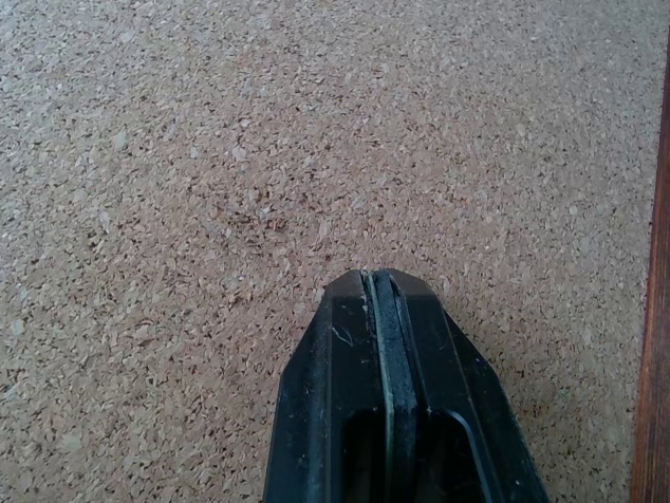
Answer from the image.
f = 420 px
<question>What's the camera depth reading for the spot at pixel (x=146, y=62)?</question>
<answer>~126 mm</answer>
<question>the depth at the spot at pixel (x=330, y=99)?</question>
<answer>~128 mm</answer>
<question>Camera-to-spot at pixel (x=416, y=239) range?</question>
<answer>~114 mm</answer>
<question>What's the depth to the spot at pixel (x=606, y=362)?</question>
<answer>~108 mm</answer>
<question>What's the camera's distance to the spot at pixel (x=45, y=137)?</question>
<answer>~113 mm</answer>
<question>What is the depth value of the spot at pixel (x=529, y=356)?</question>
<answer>~106 mm</answer>
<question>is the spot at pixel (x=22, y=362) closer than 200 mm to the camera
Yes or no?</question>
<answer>yes</answer>
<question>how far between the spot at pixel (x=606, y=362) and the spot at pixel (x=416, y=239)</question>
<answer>~59 mm</answer>
